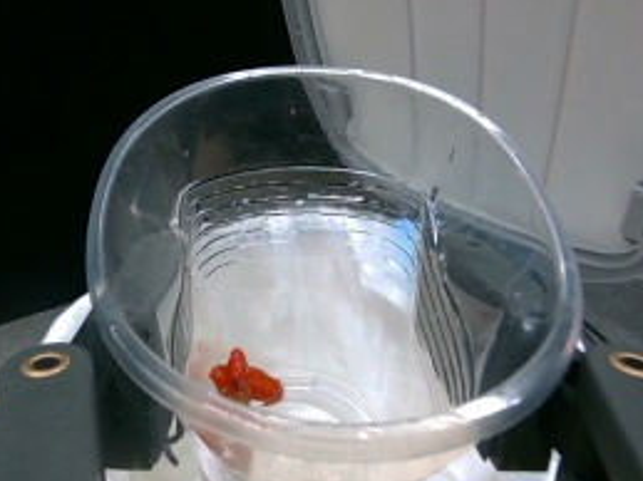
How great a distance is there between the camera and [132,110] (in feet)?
4.035

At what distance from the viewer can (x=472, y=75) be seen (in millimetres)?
235

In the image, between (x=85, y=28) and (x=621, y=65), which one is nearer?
(x=621, y=65)

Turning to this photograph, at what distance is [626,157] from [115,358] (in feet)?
0.658

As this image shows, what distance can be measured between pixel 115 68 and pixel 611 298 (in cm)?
161.5

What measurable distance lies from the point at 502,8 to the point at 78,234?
1300mm

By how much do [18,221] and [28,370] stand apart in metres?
1.300

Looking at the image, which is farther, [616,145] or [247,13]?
[247,13]

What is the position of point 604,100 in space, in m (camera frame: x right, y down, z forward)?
(0.100, -0.050, 0.203)

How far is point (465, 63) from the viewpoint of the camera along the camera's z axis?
0.234 metres

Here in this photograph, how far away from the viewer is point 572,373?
7.9 centimetres

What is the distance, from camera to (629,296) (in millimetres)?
1822

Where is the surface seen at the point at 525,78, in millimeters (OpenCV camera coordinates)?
(78, -63, 219)

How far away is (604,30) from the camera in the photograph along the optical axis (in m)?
0.189

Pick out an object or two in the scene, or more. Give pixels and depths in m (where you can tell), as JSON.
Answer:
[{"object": "clear plastic cup", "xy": [333, 296]}, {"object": "raised lid", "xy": [525, 73], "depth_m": 0.218}]

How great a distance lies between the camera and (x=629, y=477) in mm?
60

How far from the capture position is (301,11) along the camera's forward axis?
27.5 cm

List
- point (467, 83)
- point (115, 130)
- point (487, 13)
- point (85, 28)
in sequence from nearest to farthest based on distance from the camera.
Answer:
point (487, 13) → point (467, 83) → point (85, 28) → point (115, 130)
